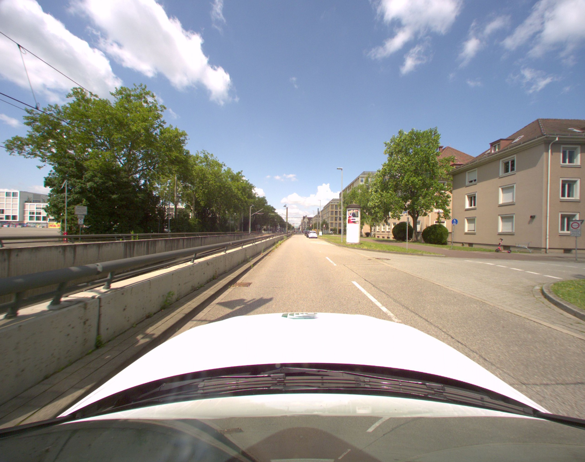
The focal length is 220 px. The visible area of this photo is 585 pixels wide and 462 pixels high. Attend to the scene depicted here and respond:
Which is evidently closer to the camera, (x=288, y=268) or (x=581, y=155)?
(x=288, y=268)

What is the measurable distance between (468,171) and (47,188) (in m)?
46.5

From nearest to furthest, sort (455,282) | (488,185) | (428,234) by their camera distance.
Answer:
(455,282) → (488,185) → (428,234)

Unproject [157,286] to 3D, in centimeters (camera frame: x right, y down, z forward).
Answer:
(-239, 96, 377)

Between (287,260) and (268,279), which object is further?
(287,260)

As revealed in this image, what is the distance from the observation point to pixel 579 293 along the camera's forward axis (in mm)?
5447

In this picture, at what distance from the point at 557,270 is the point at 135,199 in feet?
117

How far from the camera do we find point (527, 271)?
32.6ft

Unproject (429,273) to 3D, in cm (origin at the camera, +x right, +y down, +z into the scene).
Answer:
(507, 164, 838)

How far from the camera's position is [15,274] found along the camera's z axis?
7.94 meters

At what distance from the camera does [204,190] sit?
4143 centimetres

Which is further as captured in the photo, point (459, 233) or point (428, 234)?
point (428, 234)

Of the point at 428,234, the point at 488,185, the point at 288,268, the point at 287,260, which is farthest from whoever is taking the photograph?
the point at 428,234

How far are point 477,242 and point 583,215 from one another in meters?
8.26

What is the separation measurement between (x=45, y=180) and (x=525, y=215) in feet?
152

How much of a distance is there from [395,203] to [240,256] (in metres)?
25.1

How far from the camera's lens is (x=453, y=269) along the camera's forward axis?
30.9 feet

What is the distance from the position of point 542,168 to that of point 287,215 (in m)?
38.9

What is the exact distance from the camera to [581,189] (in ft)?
63.3

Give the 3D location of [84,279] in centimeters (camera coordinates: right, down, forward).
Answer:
(-242, 56, 250)

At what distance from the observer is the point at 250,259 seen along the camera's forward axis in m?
10.7

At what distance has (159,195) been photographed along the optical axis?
39181 mm

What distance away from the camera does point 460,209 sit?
2906 cm
